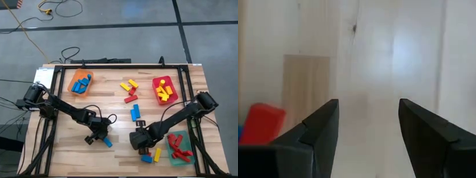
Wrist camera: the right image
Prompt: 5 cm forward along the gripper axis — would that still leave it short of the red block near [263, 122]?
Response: No.

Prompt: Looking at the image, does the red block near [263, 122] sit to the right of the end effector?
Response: No.

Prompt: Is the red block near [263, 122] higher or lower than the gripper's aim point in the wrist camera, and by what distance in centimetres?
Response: Down 2.3 cm.

